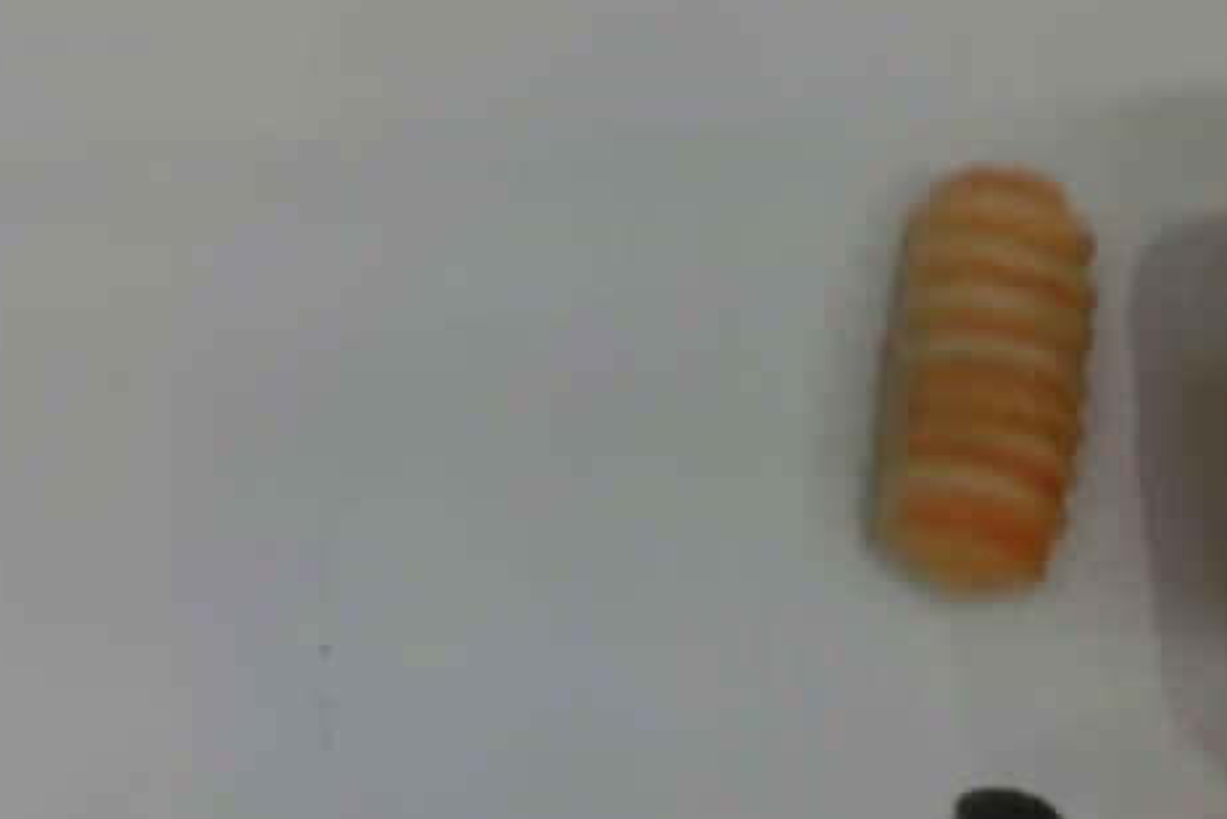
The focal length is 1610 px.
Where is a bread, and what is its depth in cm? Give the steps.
Pixel: (983, 367)
Endpoints: (885, 371), (1084, 388)
Apparent size = √((1084 - 885)² + (388 - 371)²) = 200 px
Physical size ≈ 6.2 cm
Distance from the camera = focal length × physical size / apparent size = 1610 × 6.2 / 200 = 49.9 cm
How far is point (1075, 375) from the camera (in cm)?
50.5
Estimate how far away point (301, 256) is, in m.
0.545
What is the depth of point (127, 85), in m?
0.569
